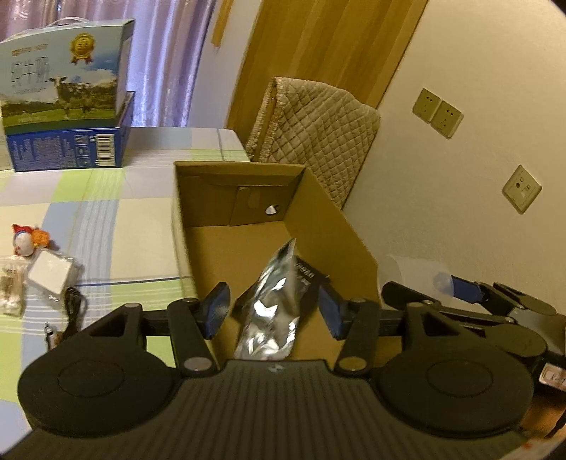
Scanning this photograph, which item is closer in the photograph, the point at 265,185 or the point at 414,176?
the point at 265,185

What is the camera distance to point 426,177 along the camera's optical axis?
69.2 cm

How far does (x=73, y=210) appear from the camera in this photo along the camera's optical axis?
0.366 meters

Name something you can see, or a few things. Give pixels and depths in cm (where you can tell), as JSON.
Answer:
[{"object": "small red toy", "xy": [25, 239]}, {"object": "cotton swab pack", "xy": [9, 290]}, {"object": "open cardboard box", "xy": [329, 219], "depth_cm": 38.4}, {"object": "white square pack", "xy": [53, 272], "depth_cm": 25.7}, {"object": "silver foil bag", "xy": [271, 311]}, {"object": "checked tablecloth", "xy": [106, 219], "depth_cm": 38.1}]

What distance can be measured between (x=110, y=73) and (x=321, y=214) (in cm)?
43.8

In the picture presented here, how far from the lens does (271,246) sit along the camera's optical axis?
460 mm

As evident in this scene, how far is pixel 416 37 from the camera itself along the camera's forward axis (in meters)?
0.616

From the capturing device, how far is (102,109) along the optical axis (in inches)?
14.78

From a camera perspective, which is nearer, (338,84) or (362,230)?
(338,84)

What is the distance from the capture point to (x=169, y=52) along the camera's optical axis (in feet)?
3.565

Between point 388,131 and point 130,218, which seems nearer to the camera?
point 130,218

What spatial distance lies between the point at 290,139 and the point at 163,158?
1.205ft

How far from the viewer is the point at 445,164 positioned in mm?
627

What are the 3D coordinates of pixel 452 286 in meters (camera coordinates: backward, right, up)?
(-0.204, 0.168, -0.059)

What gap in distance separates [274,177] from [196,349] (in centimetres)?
36.5

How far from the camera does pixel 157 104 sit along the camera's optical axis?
1.286 metres

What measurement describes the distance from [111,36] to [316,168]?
2.309 ft

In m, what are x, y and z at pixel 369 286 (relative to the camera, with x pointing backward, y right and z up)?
(-0.317, 0.120, -0.080)
